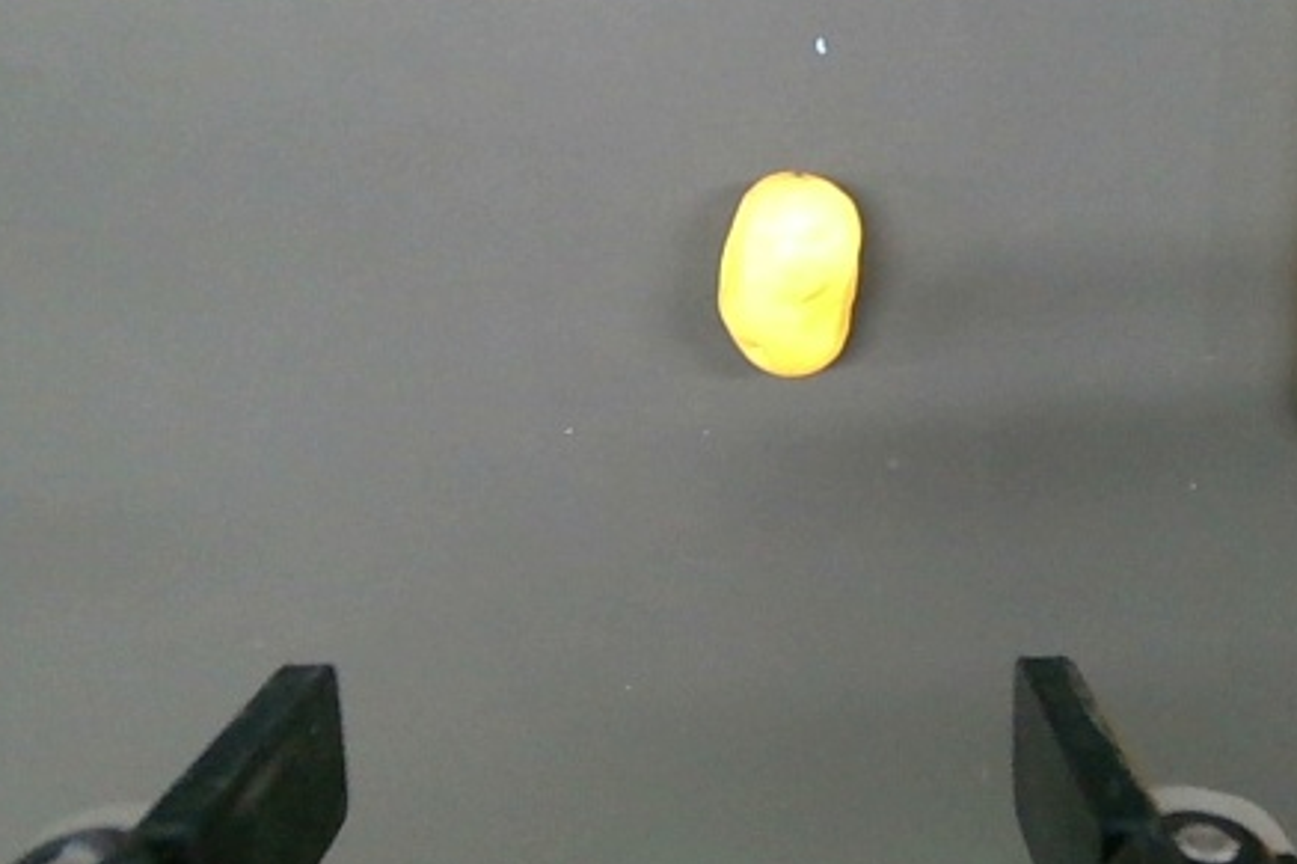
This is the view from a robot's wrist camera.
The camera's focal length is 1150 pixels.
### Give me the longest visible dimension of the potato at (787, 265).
88 millimetres

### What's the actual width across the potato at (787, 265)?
58 millimetres

